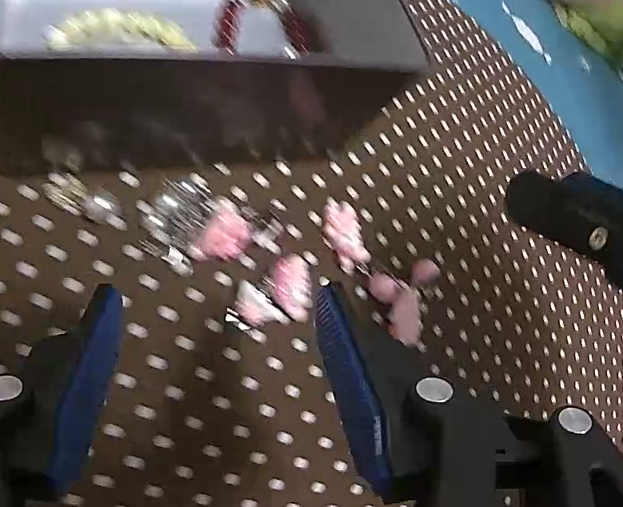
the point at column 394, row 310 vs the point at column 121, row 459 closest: The point at column 121, row 459
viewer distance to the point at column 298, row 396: 18 cm
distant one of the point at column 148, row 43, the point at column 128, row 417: The point at column 148, row 43
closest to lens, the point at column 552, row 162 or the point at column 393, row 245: The point at column 393, row 245
